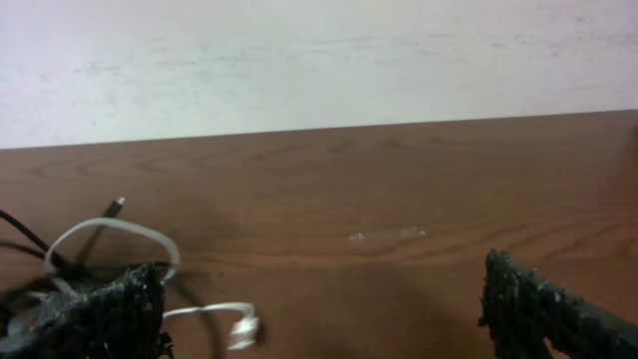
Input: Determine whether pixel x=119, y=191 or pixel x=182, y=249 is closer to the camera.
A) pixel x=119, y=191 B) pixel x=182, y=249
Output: B) pixel x=182, y=249
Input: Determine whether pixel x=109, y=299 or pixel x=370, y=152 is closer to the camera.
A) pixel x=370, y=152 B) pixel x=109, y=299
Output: B) pixel x=109, y=299
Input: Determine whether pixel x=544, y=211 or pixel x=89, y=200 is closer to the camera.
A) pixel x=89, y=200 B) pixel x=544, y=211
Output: B) pixel x=544, y=211
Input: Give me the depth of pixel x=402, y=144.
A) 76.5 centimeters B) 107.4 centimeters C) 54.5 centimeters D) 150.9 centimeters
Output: C) 54.5 centimeters
